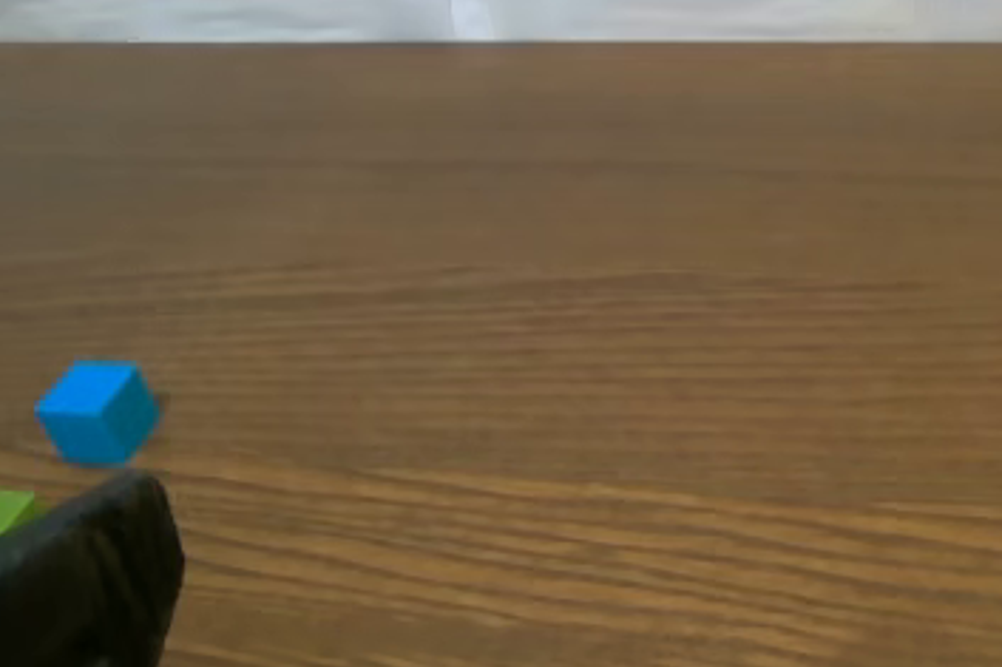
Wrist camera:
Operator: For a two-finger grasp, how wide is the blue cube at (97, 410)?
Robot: 4 centimeters
